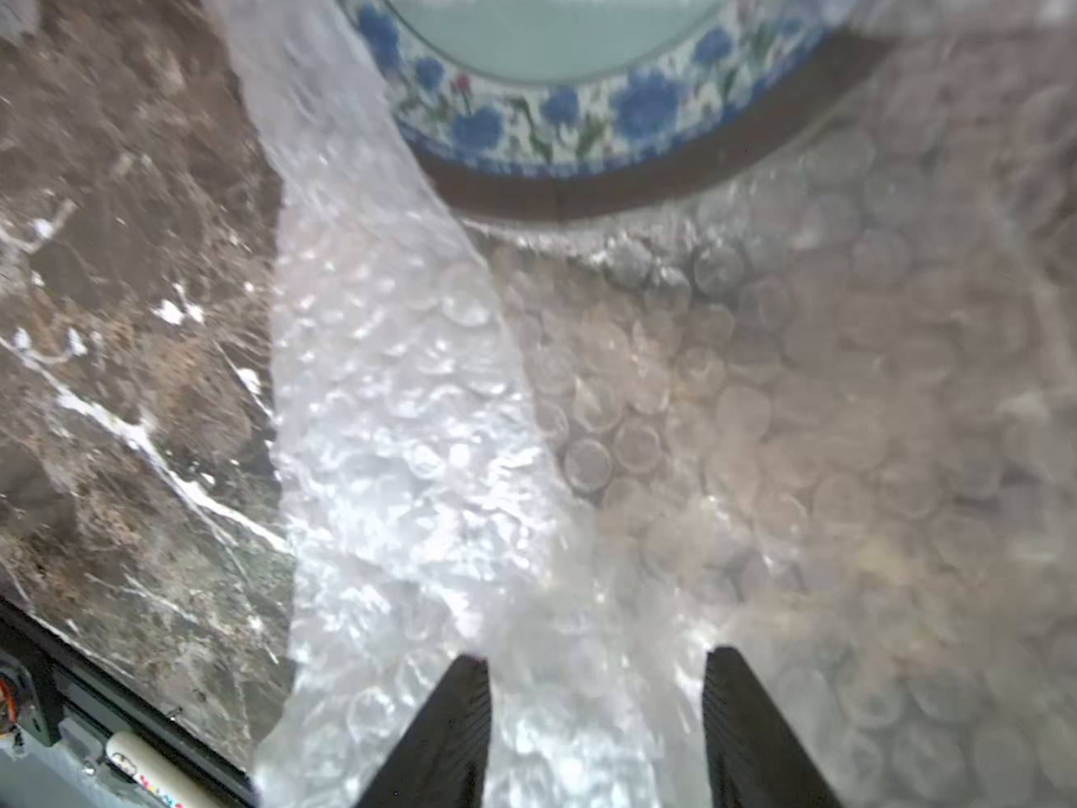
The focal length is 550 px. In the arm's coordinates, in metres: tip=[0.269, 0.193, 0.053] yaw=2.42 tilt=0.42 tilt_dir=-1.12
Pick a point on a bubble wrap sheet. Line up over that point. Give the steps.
Bubble wrap sheet: pixel (933, 414)
Where the gripper would land: (663, 541)
Offset right in the picture ≈ 0.050 m
Offset up in the picture ≈ 0.039 m
Picture right, in the arm's axes = (cos(yaw), sin(yaw)) = (cos(2.42), sin(2.42)) = (-0.751, 0.661)
Picture up, in the arm's axes = (-sin(yaw), cos(yaw)) = (-0.661, -0.751)
Move = offset right * picture right + offset up * picture up = 0.050 * (-0.751, 0.661) + 0.039 * (-0.661, -0.751) = (-0.063, 0.004) m
Target = tip + move = (0.269, 0.193) + (-0.063, 0.004) = (0.206, 0.197) m
Distance to move = sqrt((-0.063)^2 + 0.004^2) = 0.063 m
Lined up to begin with (within 0.02 m)? 0.063 >= 0.02, so no
